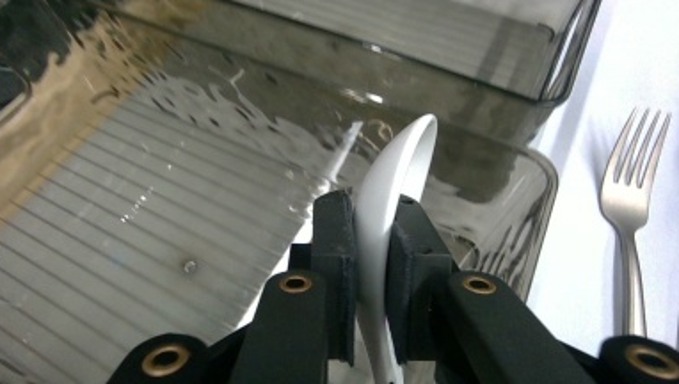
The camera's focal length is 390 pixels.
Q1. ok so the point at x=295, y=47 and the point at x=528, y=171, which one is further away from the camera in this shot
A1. The point at x=295, y=47

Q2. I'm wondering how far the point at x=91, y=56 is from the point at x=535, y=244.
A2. 0.255 m

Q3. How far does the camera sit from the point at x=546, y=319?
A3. 0.178 m

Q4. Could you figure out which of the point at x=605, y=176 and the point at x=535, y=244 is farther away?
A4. The point at x=605, y=176

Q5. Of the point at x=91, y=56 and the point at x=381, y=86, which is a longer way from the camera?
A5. The point at x=91, y=56

